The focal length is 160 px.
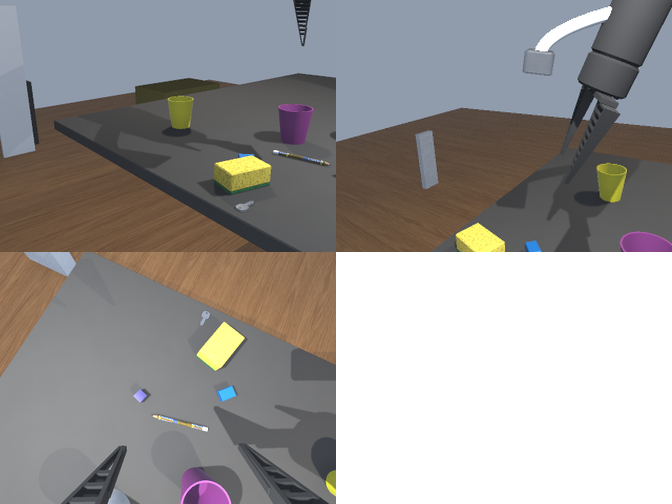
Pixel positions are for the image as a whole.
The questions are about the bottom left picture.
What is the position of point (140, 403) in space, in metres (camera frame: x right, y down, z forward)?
(-0.060, 0.056, 0.348)

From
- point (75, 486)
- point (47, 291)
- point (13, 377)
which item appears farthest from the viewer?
point (47, 291)

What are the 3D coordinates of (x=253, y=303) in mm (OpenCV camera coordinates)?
(738, -647, 1401)

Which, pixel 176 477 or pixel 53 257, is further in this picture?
pixel 53 257

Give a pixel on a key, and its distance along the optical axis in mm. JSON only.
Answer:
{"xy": [204, 317], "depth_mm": 381}

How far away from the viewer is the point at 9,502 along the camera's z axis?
0.309m

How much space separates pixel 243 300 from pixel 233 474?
1.472 metres

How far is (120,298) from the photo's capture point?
383mm

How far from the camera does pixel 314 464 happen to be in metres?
0.344

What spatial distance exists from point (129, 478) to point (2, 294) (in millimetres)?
1836

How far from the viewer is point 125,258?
4.640 feet

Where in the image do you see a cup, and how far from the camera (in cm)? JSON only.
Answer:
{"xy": [201, 490], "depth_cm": 32.3}

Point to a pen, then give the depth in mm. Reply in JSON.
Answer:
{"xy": [180, 423], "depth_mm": 337}

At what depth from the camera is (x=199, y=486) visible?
324mm

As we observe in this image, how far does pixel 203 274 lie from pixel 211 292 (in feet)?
0.616

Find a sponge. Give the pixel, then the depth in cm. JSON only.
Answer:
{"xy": [220, 347], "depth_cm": 33.3}

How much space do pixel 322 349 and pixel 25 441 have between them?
6.340 feet

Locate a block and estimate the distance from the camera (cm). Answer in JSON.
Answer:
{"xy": [140, 396], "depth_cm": 33.1}

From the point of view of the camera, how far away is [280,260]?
147.9cm

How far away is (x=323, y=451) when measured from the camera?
13.73 inches

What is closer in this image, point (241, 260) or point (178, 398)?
point (178, 398)

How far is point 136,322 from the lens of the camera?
14.78 inches
